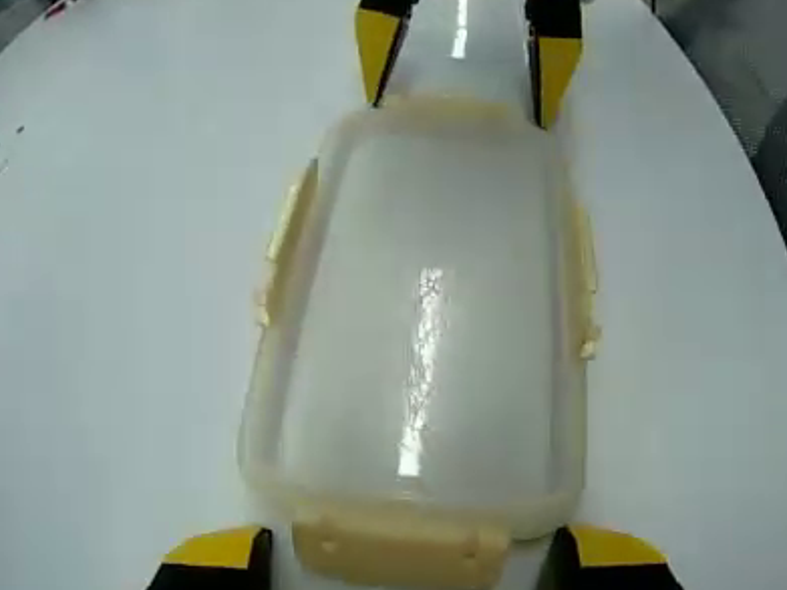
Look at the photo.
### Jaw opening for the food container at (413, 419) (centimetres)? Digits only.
11.5

